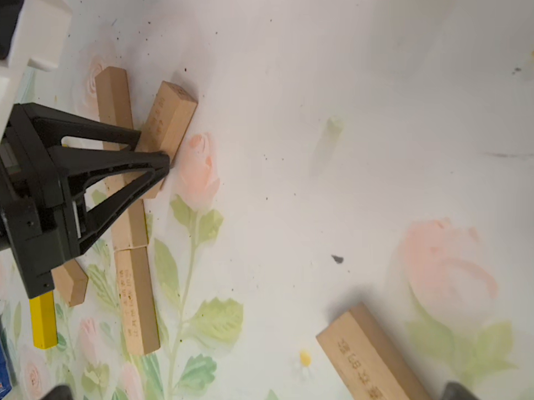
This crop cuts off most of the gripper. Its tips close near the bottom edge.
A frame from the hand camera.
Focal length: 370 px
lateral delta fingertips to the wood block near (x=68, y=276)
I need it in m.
It's 0.183m to the left.
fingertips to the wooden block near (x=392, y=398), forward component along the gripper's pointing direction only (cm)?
Roughly 4.2cm ahead of the tips.
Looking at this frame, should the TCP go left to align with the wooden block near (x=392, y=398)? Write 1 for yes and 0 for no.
0
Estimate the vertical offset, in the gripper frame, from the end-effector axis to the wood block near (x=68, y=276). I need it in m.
Go 0.144m down.
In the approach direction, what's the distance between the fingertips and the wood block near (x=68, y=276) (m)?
About 0.220m.
